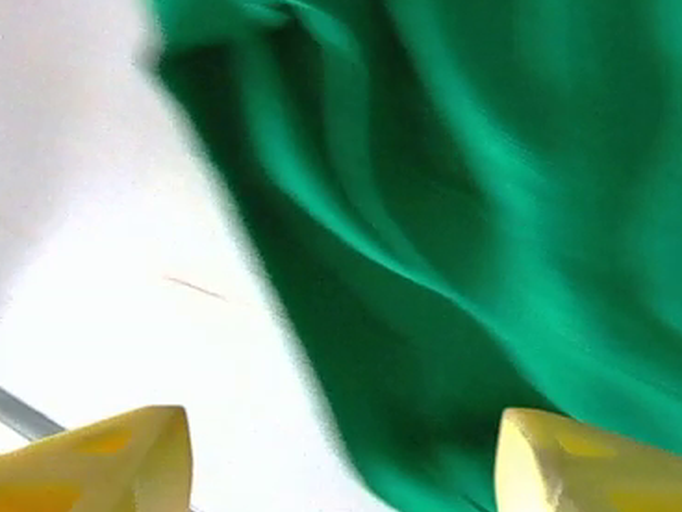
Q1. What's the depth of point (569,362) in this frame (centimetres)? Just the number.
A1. 14.8

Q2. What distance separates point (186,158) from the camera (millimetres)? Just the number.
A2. 215

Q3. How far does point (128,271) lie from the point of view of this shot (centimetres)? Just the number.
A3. 22.9

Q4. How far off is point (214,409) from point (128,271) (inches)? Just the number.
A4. 2.0

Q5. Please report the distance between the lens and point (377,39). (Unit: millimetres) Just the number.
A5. 147

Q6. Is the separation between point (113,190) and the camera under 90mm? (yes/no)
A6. No.

